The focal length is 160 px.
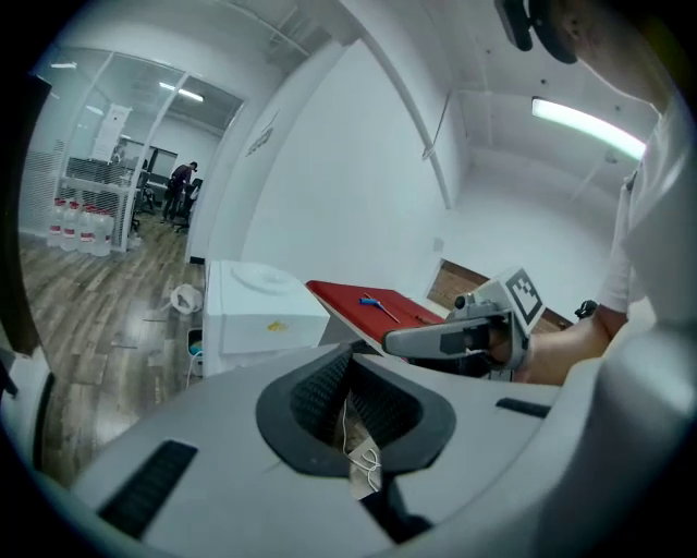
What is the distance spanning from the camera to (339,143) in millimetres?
663

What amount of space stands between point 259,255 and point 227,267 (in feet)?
1.00

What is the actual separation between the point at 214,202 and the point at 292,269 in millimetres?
1756

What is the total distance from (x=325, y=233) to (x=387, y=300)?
0.68 m

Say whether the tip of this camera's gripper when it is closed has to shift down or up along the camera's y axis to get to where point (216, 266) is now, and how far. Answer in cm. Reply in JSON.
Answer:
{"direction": "up", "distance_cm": 7.9}

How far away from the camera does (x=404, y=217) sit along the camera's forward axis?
53.57 inches

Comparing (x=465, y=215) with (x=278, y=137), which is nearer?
(x=278, y=137)

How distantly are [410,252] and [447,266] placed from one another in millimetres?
1101

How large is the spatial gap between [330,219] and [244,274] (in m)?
0.59

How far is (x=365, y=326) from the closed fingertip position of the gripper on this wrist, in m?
0.58

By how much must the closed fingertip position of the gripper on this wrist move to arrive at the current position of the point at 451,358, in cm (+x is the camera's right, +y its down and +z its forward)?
(8.8, 2.3, 1.9)

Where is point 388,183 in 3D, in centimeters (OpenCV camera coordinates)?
(27.4, -64.2, 102.5)

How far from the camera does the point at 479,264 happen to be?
2003 millimetres

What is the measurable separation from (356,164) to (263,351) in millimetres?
943

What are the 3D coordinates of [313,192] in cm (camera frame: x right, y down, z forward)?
(-16.4, -38.9, 69.8)

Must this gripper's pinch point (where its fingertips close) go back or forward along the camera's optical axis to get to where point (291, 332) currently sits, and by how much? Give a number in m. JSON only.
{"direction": "forward", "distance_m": 0.238}

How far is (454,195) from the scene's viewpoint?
1.98 m

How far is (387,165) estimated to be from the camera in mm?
941

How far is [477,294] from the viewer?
0.18 m

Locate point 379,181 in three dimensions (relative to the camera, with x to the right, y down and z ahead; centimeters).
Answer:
(20.0, -61.5, 96.0)

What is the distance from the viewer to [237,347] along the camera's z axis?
274 mm

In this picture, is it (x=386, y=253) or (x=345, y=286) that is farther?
(x=386, y=253)

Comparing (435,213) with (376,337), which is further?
(435,213)

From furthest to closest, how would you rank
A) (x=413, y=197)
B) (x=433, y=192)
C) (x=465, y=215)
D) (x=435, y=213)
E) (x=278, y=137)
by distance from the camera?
(x=465, y=215) > (x=435, y=213) > (x=433, y=192) > (x=413, y=197) > (x=278, y=137)

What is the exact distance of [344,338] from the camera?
1497 millimetres

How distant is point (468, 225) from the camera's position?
2.09 metres

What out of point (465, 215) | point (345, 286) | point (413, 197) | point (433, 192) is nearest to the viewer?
point (345, 286)
